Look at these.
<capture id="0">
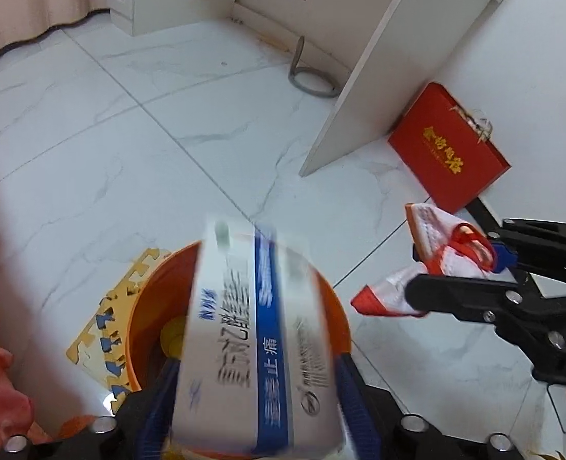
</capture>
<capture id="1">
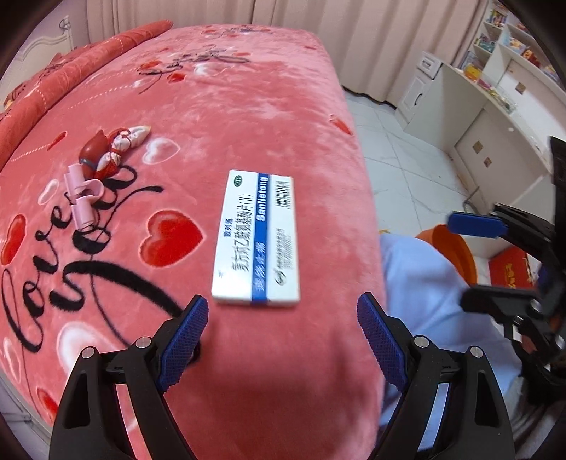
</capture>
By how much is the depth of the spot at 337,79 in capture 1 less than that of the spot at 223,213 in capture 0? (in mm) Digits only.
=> 307
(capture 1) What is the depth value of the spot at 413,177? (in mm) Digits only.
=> 1108
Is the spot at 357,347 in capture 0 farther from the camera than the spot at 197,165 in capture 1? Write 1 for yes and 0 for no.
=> 1
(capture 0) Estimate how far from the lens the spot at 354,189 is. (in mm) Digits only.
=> 935
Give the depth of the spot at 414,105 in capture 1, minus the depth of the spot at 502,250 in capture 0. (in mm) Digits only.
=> 1042
